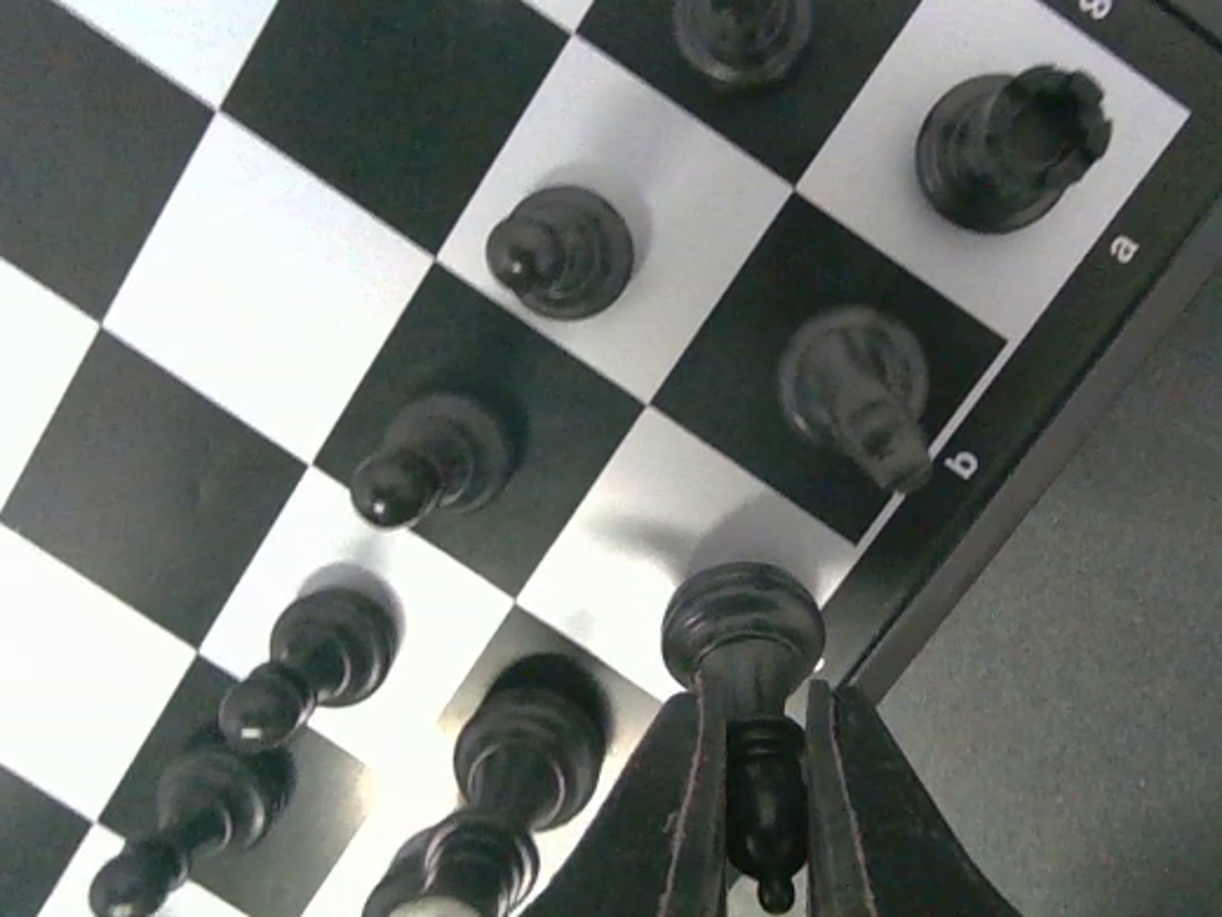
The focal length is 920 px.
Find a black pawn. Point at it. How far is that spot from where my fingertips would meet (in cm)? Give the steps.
Where the fingertips would meet: at (764, 736), depth ≈ 9.6 cm
Black pawn: at (332, 650), depth ≈ 11.2 cm
Ahead = object depth - fingertip depth = 11.2 - 9.6 = 1.6 cm
Right of the fingertips ≈ -5.3 cm
Down from the fingertips ≈ -0.5 cm
Straight-line distance = sqrt(ahead^2 + right^2 + down^2) = sqrt(1.6^2 + (-5.3)^2 + (-0.5)^2) = 5.6 cm
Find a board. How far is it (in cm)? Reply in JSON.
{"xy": [290, 67], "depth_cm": 10.9}
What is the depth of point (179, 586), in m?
0.12
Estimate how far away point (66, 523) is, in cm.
12.1
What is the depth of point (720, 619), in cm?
11.1
